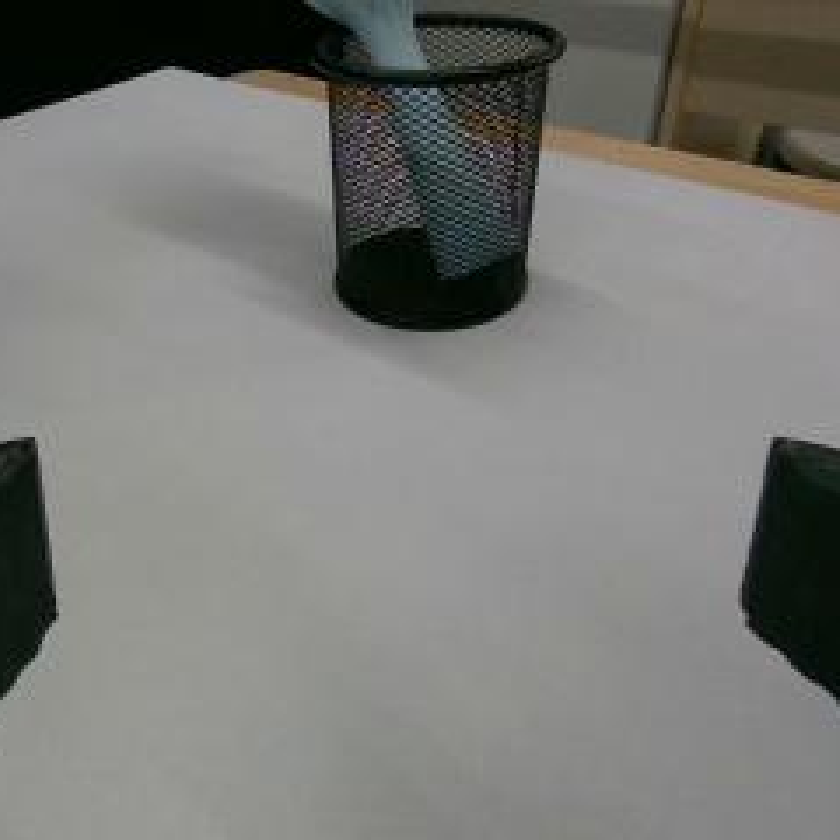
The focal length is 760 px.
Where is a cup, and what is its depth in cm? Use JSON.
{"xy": [439, 173], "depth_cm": 26.4}
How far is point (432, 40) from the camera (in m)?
0.31
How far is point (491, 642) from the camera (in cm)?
18.9
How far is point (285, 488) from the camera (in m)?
0.24
